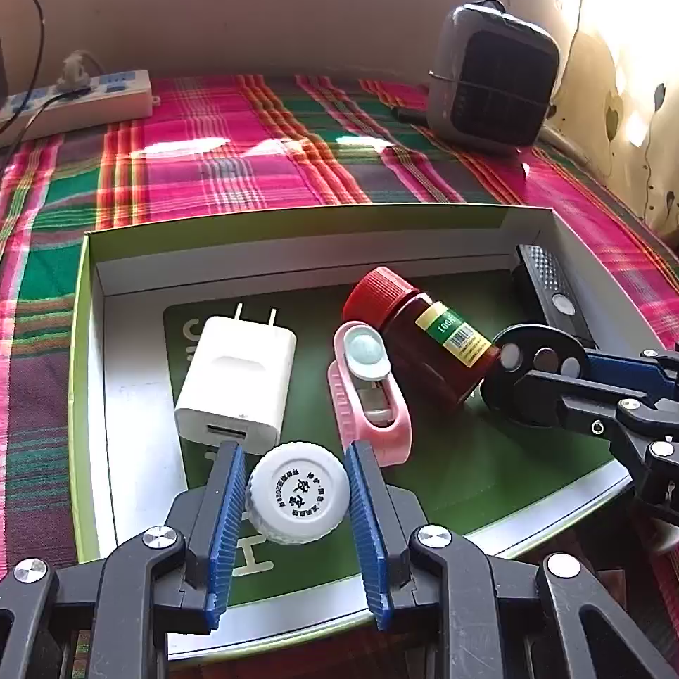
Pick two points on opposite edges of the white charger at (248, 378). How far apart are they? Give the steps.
Physical span ≈ 3.1 cm
Endpoints: (189, 368), (288, 386)
Span in the image = √((288 - 189)² + (386 - 368)²) = 101 px
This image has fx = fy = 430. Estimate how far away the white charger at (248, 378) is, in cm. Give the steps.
Depth = focal length · physical span / span in the image = 430 · 3.1 / 101 = 13.2 cm
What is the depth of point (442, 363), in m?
0.14
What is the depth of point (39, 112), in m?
0.26
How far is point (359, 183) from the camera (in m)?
0.26
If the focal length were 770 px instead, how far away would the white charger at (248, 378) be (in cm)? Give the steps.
Depth = focal length · physical span / span in the image = 770 · 3.1 / 101 = 23.6 cm
